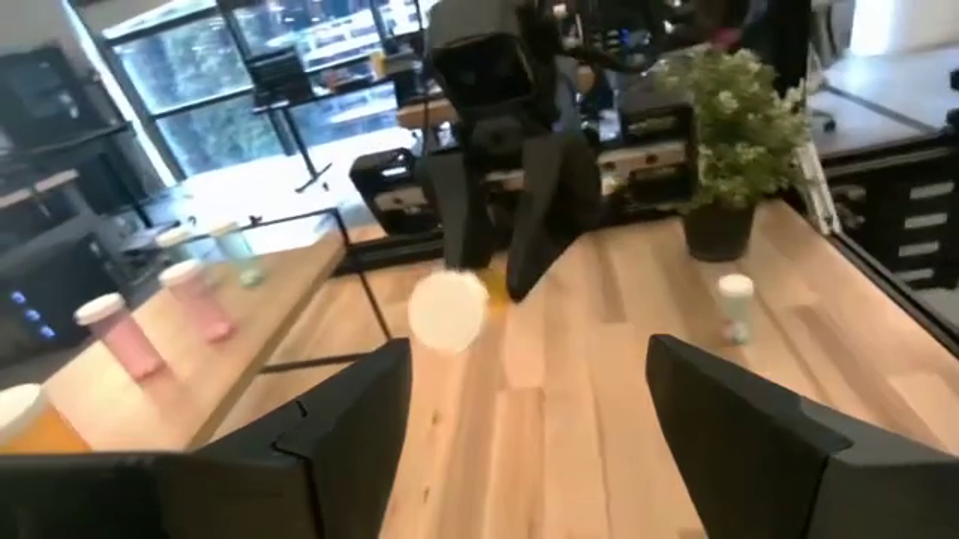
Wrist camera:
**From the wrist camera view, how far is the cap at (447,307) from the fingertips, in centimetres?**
~5.3 cm.

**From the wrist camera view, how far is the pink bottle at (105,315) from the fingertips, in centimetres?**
~34.5 cm.

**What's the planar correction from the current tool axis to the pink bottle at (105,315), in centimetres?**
26.9 cm to the left, 8.2 cm down.

